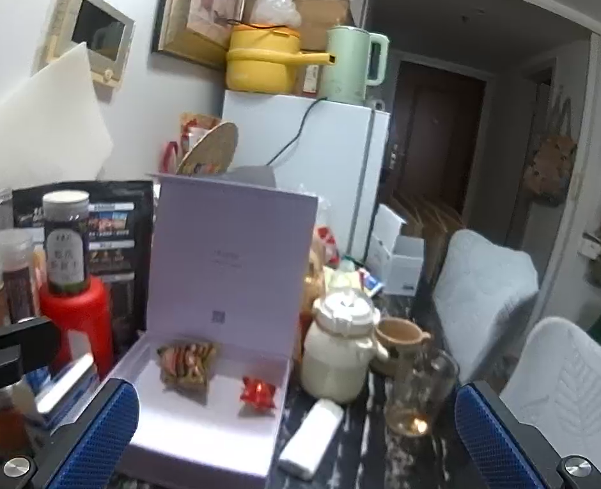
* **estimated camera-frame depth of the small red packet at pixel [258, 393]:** 49 centimetres
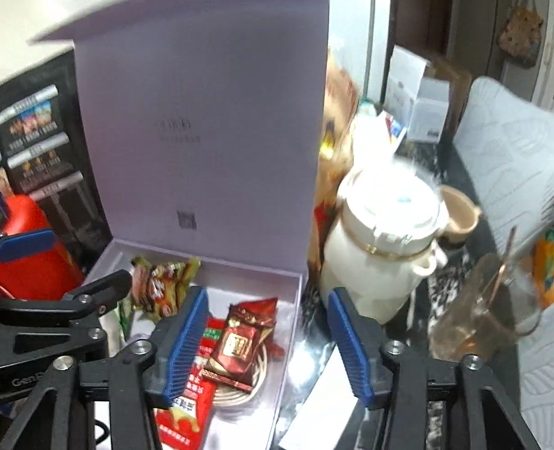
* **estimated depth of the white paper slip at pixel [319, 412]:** 20 centimetres
